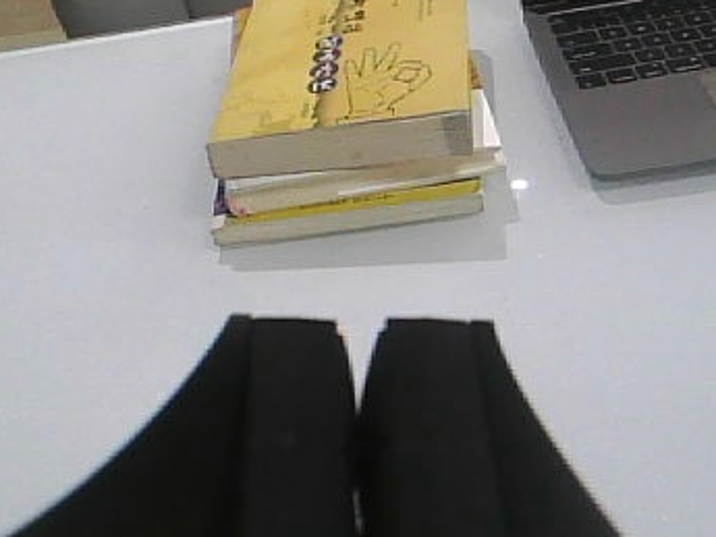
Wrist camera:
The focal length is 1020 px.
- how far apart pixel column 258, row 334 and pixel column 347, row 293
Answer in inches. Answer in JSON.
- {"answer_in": 16.5}
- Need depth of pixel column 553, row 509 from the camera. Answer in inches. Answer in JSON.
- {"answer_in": 3.3}
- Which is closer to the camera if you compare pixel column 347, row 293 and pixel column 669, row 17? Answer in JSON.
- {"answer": "pixel column 347, row 293"}
